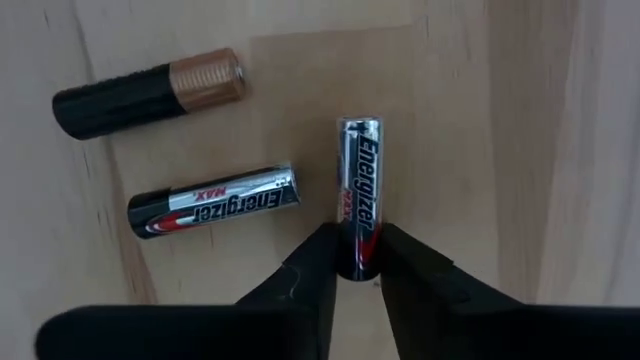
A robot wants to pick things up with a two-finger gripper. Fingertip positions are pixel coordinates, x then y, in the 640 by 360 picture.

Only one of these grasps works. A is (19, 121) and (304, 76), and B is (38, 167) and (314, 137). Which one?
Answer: A

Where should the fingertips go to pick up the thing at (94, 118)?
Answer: [[134, 26], [183, 157]]

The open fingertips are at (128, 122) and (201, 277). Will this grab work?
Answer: No

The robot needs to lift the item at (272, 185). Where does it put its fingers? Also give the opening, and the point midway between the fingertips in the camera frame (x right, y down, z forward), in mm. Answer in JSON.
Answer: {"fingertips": [[204, 139], [235, 244]], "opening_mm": 35, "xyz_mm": [-31, 4, 100]}

